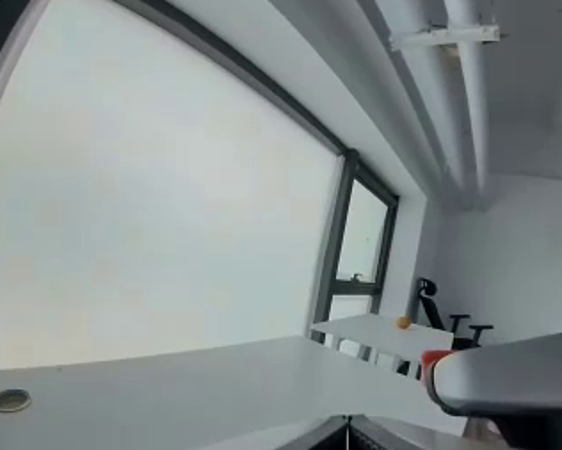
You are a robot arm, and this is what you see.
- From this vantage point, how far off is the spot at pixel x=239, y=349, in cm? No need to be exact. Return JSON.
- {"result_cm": 69}
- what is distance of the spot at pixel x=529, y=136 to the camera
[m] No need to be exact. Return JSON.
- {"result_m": 2.51}
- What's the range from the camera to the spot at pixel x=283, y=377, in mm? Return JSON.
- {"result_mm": 535}
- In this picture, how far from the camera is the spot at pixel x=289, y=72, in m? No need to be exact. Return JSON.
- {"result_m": 1.06}
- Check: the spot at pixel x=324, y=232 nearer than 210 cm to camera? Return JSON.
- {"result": true}
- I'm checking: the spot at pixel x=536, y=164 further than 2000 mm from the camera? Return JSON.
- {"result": true}
